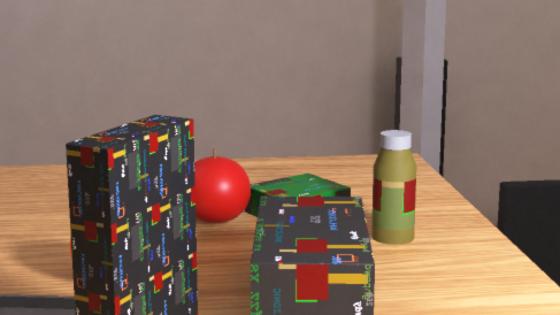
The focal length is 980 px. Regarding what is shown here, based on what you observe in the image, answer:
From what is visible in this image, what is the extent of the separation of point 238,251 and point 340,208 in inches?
5.10

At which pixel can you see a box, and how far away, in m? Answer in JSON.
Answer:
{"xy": [132, 252], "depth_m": 0.653}

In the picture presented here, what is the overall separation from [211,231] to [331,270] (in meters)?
0.289

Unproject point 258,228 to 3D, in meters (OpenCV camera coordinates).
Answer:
(-0.018, 0.060, 0.823)

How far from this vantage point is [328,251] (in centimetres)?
76.8

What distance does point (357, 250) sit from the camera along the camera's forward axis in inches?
30.34

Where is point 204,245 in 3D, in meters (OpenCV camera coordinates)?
(-0.075, 0.087, 0.968)

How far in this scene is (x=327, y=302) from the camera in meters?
0.749

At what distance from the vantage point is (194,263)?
727mm

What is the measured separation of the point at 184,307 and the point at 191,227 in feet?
0.197

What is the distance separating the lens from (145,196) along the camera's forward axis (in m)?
0.658

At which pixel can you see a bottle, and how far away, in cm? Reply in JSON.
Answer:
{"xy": [393, 190], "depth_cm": 95.7}

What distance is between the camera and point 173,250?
697mm

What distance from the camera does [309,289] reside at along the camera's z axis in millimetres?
747

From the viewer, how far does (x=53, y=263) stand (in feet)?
3.011
